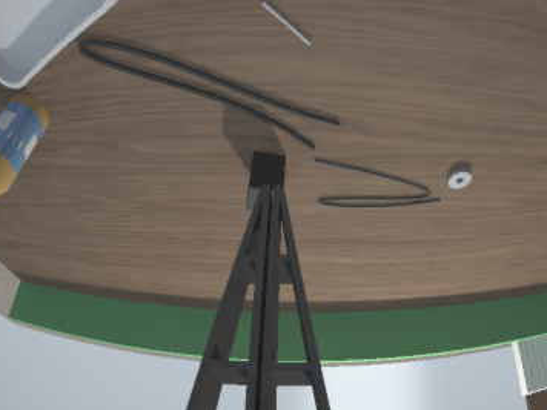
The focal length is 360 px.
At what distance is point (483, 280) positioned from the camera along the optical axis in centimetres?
66.0

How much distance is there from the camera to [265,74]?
31.4cm

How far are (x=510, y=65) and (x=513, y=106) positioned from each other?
0.187 feet

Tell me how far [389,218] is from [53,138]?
469 millimetres

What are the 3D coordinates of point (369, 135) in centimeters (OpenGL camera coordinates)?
(10.2, 7.3, -36.6)

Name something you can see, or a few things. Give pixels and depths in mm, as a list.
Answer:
- bottle [2, 151]: 297 mm
- gear [458, 177]: 396 mm
- block [265, 172]: 377 mm

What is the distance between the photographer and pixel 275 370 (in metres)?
0.071

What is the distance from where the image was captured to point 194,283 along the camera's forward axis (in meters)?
0.698

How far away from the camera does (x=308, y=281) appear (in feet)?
2.166

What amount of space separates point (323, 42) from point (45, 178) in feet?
1.442

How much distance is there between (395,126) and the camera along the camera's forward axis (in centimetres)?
35.3

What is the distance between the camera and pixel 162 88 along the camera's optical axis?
33.2 cm

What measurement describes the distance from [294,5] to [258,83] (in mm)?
86

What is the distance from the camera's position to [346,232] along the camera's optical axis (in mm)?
519

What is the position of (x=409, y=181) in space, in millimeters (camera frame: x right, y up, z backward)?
(169, 27, -422)
